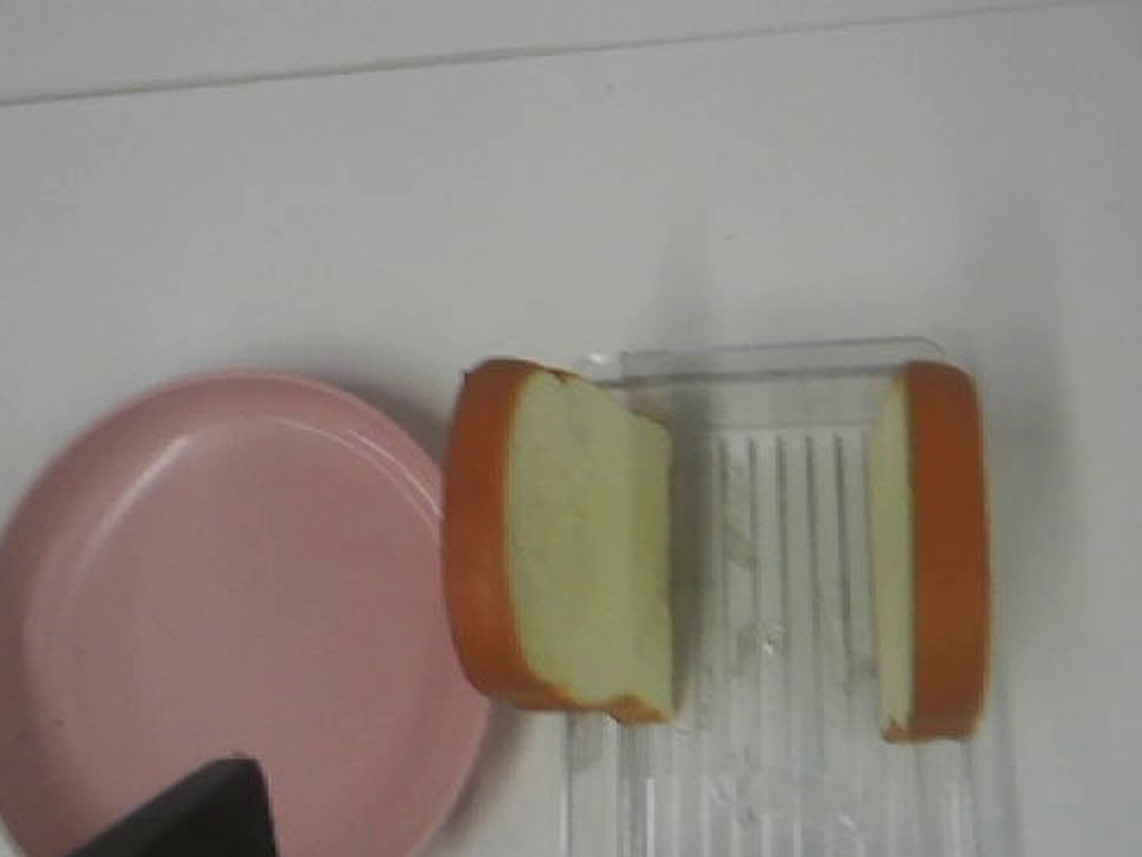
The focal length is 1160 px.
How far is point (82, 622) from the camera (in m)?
0.47
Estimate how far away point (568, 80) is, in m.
0.49
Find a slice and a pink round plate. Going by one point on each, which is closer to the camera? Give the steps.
Slice: at (928, 496), depth ≈ 30.2 cm
Pink round plate: at (211, 584), depth ≈ 45.9 cm
Comparison: 30.2 < 45.9
Closer: slice
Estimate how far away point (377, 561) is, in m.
0.45
